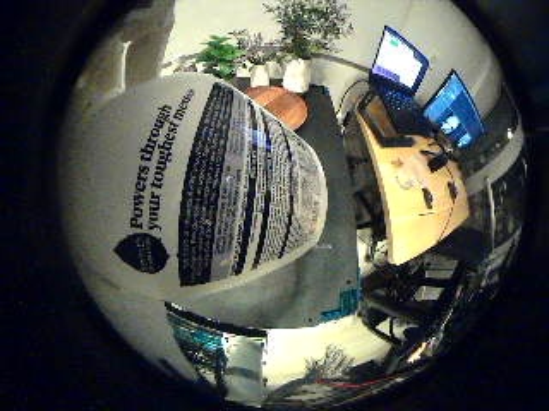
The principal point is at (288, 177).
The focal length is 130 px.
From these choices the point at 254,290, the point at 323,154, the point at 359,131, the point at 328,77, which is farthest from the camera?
the point at 359,131

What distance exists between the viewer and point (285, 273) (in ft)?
0.762

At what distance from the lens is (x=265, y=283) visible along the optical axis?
0.713 feet

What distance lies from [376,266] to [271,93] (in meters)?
1.566

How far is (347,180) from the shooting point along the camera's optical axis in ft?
1.128

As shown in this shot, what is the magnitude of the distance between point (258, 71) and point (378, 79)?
0.446m

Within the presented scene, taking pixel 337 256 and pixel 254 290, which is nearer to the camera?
pixel 254 290

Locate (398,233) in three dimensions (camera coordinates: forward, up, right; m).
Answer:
(0.308, -0.186, 0.335)

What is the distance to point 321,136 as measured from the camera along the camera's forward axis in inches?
15.75

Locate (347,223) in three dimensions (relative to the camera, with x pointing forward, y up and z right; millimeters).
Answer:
(294, -121, 136)

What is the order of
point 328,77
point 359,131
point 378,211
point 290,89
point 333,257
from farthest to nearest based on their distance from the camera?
point 378,211
point 359,131
point 328,77
point 290,89
point 333,257

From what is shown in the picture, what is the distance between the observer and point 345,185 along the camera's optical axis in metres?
0.337

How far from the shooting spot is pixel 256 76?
1.241ft

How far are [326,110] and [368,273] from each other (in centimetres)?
140.5

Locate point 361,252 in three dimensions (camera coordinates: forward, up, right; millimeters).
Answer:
(1005, -733, 644)

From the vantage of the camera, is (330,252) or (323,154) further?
(323,154)

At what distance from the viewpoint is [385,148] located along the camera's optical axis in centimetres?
44.9

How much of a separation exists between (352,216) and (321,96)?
49.5 centimetres

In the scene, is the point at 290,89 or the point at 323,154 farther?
the point at 290,89

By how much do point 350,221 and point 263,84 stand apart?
0.537m

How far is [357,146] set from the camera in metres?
1.016

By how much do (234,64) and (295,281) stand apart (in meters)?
0.608

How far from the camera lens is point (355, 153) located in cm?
108.4
